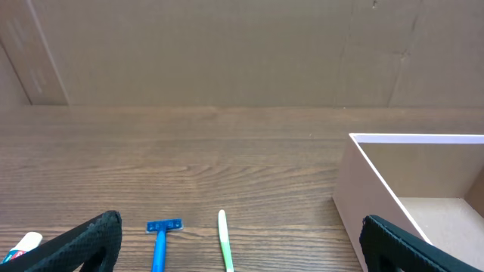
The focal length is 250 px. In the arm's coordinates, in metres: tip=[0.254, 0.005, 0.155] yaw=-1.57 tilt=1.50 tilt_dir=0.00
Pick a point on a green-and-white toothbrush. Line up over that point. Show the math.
Green-and-white toothbrush: at (222, 219)
Where the gripper would land: below the picture
Gap right in the picture: about -0.020 m
Gap up in the picture: about 0.144 m
Picture right, in the arm's axes = (cos(yaw), sin(yaw)) = (cos(-1.57), sin(-1.57)) = (0.001, -1.000)
Picture up, in the arm's axes = (-sin(yaw), cos(yaw)) = (1.000, 0.001)
Move = gap right * picture right + gap up * picture up = -0.020 * (0.001, -1.000) + 0.144 * (1.000, 0.001) = (0.144, 0.020) m
New position = tip + move = (0.254, 0.005) + (0.144, 0.020) = (0.398, 0.025) m
Distance to move = sqrt(0.144^2 + 0.020^2) = 0.145 m
Lined up before moving (within 0.02 m)? 0.145 >= 0.02, so no
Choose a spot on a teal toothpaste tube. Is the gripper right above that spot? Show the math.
Teal toothpaste tube: at (29, 242)
Where the gripper would land: below the picture
Gap right in the picture: about -0.219 m
Gap up in the picture: about 0.099 m
Picture right, in the arm's axes = (cos(yaw), sin(yaw)) = (cos(-1.57), sin(-1.57)) = (0.001, -1.000)
Picture up, in the arm's axes = (-sin(yaw), cos(yaw)) = (1.000, 0.001)
Move = gap right * picture right + gap up * picture up = -0.219 * (0.001, -1.000) + 0.099 * (1.000, 0.001) = (0.099, 0.219) m
New position = tip + move = (0.254, 0.005) + (0.099, 0.219) = (0.353, 0.224) m
Distance to move = sqrt(0.099^2 + 0.219^2) = 0.240 m
Lined up (within 0.02 m)? 0.240 >= 0.02, so no
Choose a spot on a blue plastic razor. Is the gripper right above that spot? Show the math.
Blue plastic razor: at (159, 227)
Where the gripper would land: below the picture
Gap right in the picture: about -0.093 m
Gap up in the picture: about 0.129 m
Picture right, in the arm's axes = (cos(yaw), sin(yaw)) = (cos(-1.57), sin(-1.57)) = (0.001, -1.000)
Picture up, in the arm's axes = (-sin(yaw), cos(yaw)) = (1.000, 0.001)
Move = gap right * picture right + gap up * picture up = -0.093 * (0.001, -1.000) + 0.129 * (1.000, 0.001) = (0.129, 0.093) m
New position = tip + move = (0.254, 0.005) + (0.129, 0.093) = (0.383, 0.098) m
Distance to move = sqrt(0.129^2 + 0.093^2) = 0.159 m
Lined up (within 0.02 m)? 0.159 >= 0.02, so no
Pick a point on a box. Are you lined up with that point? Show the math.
Box: at (411, 181)
Where the gripper would land: below the picture
Gap right in the picture: about 0.232 m
Gap up in the picture: about 0.189 m
Picture right, in the arm's axes = (cos(yaw), sin(yaw)) = (cos(-1.57), sin(-1.57)) = (0.001, -1.000)
Picture up, in the arm's axes = (-sin(yaw), cos(yaw)) = (1.000, 0.001)
Move = gap right * picture right + gap up * picture up = 0.232 * (0.001, -1.000) + 0.189 * (1.000, 0.001) = (0.189, -0.232) m
New position = tip + move = (0.254, 0.005) + (0.189, -0.232) = (0.443, -0.227) m
Distance to move = sqrt(0.189^2 + (-0.232)^2) = 0.299 m
Lined up (within 0.02 m)? 0.299 >= 0.02, so no
